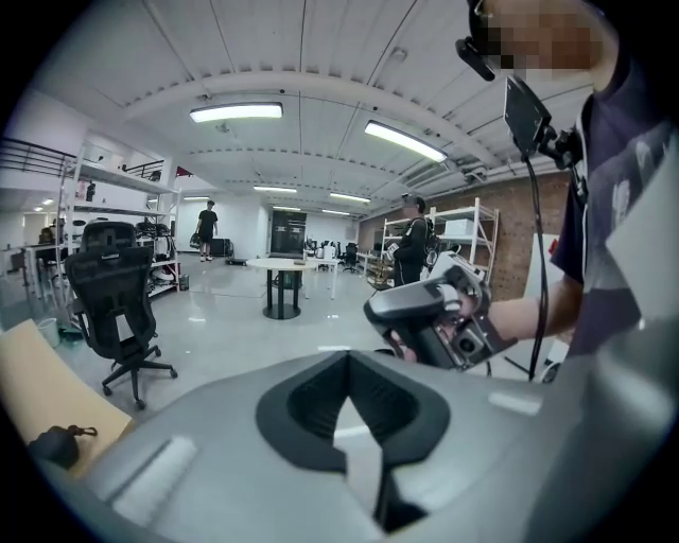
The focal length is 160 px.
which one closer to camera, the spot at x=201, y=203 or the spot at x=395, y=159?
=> spot at x=395, y=159
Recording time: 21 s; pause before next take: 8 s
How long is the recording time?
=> 21 s
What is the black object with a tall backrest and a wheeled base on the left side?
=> It is an office chair.
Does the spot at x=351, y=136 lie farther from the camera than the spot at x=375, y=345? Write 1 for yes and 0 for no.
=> 1
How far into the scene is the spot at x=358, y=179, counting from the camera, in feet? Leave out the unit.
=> 13.3
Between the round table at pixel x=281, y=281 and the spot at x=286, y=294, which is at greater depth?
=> spot at x=286, y=294
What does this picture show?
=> A fisheye view of a bright workshop or lab with a grey device in the foreground, a person holding a handheld device at the right, other people standing further back, shelves, an office chair and a table.
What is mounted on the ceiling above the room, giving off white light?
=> Long rectangular light fixtures are mounted on the ceiling.
